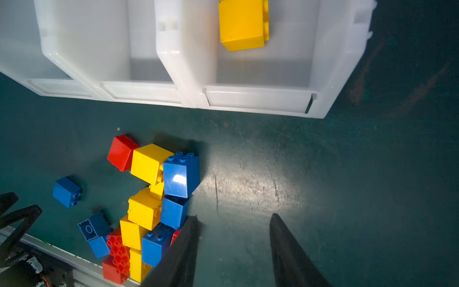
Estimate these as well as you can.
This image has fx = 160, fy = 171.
Which is further into the scene, the blue lego at x=180, y=168 or the yellow lego at x=244, y=15?
Answer: blue lego
Determine whether the blue lego at x=180, y=168 is narrower than 30 millimetres. (Y/N)
Answer: N
What is the distance between the blue lego at x=180, y=168 and the blue brick at x=156, y=239, measured point to point? Answer in mm. Number only.
Answer: 113
